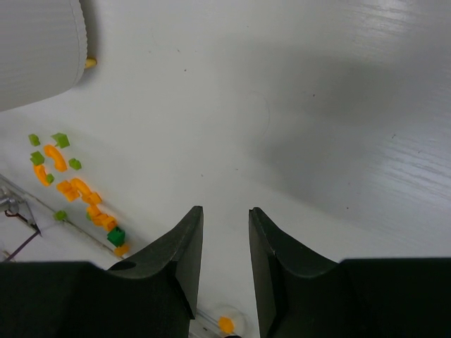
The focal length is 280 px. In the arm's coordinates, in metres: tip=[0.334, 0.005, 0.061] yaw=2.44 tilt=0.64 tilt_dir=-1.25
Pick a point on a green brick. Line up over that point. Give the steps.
Green brick: at (33, 137)
Going straight down, the gripper lands at: (282, 155)
Gap right in the picture: about -0.382 m
Gap up in the picture: about -0.070 m, after correcting for the viewing angle (in raw pixels, the point is above the landing spot)
Picture right, in the arm's axes = (cos(yaw), sin(yaw)) = (cos(2.44), sin(2.44)) = (-0.764, 0.645)
Picture up, in the arm's axes = (-sin(yaw), cos(yaw)) = (-0.645, -0.764)
Move = gap right * picture right + gap up * picture up = -0.382 * (-0.764, 0.645) + (-0.070) * (-0.645, -0.764) = (0.337, -0.193) m
Goal = tip + move = (0.334, 0.005) + (0.337, -0.193) = (0.671, -0.188) m
Distance to move = sqrt(0.337^2 + (-0.193)^2) = 0.388 m
Lined up to begin with (within 0.02 m)? 0.388 >= 0.02, so no
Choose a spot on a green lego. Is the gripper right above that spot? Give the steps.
Green lego: at (61, 139)
Going straight down, the gripper lands at: (282, 155)
Gap right in the picture: about -0.297 m
Gap up in the picture: about -0.052 m, after correcting for the viewing angle (in raw pixels, the point is above the landing spot)
Picture right, in the arm's axes = (cos(yaw), sin(yaw)) = (cos(2.44), sin(2.44)) = (-0.764, 0.645)
Picture up, in the arm's axes = (-sin(yaw), cos(yaw)) = (-0.645, -0.764)
Move = gap right * picture right + gap up * picture up = -0.297 * (-0.764, 0.645) + (-0.052) * (-0.645, -0.764) = (0.260, -0.152) m
Goal = tip + move = (0.334, 0.005) + (0.260, -0.152) = (0.594, -0.147) m
Distance to move = sqrt(0.260^2 + (-0.152)^2) = 0.301 m
Lined up (within 0.02 m)? 0.301 >= 0.02, so no
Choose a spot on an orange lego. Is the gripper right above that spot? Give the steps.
Orange lego: at (51, 151)
Going straight down, the gripper lands at: (282, 155)
Gap right in the picture: about -0.340 m
Gap up in the picture: about -0.081 m
Picture right, in the arm's axes = (cos(yaw), sin(yaw)) = (cos(2.44), sin(2.44)) = (-0.764, 0.645)
Picture up, in the arm's axes = (-sin(yaw), cos(yaw)) = (-0.645, -0.764)
Move = gap right * picture right + gap up * picture up = -0.340 * (-0.764, 0.645) + (-0.081) * (-0.645, -0.764) = (0.312, -0.157) m
Goal = tip + move = (0.334, 0.005) + (0.312, -0.157) = (0.646, -0.152) m
Distance to move = sqrt(0.312^2 + (-0.157)^2) = 0.349 m
Lined up (within 0.02 m)? 0.349 >= 0.02, so no
